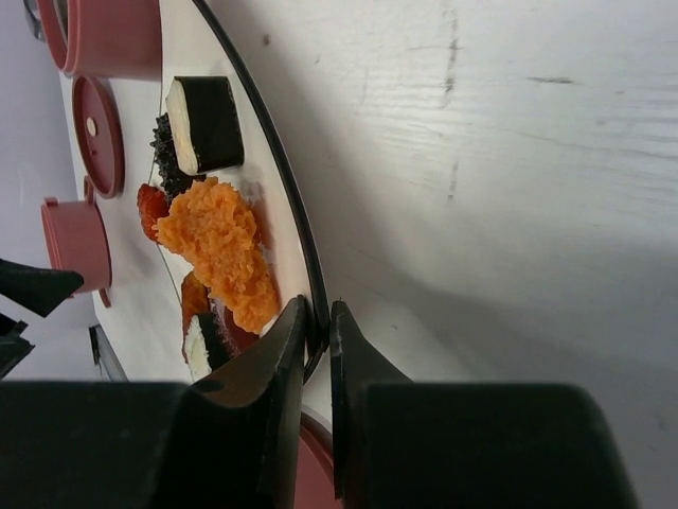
Q1. Which is nearest the camera out of the point at (603,382) and the point at (28,54)?
A1. point at (603,382)

Q2. Tell me if the point at (466,165) is beyond 20 centimetres from the camera.
A2. No.

Q3. Of the point at (331,142) and the point at (627,164), which lies nearer to the camera?
A3. point at (627,164)

Q4. Compute the depth of the point at (408,321) in camera coordinates. Report lengths in cm. Round it. Number only.
A4. 16

Q5. Is the gap between the camera and the point at (659,277) smaller than 20 centimetres?
A5. Yes.

Q6. need distance the point at (466,165) to the point at (659,277)
Report lengths in cm. Round it. Number only.
A6. 6

